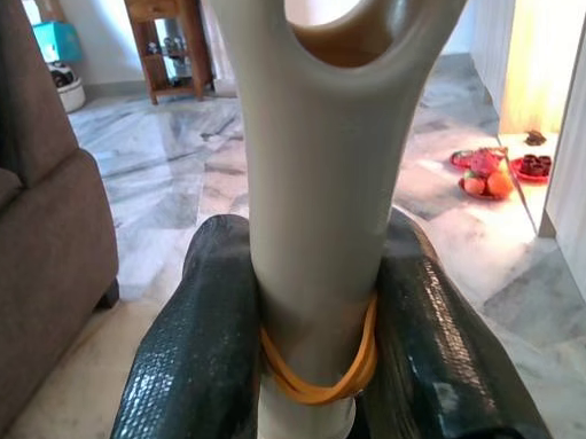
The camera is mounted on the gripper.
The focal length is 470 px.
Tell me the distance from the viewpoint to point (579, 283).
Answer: ~1067 millimetres
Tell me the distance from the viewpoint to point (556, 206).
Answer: ~1212 millimetres
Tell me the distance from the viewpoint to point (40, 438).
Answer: ~967 millimetres
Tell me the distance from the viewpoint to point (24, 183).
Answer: ~899 millimetres
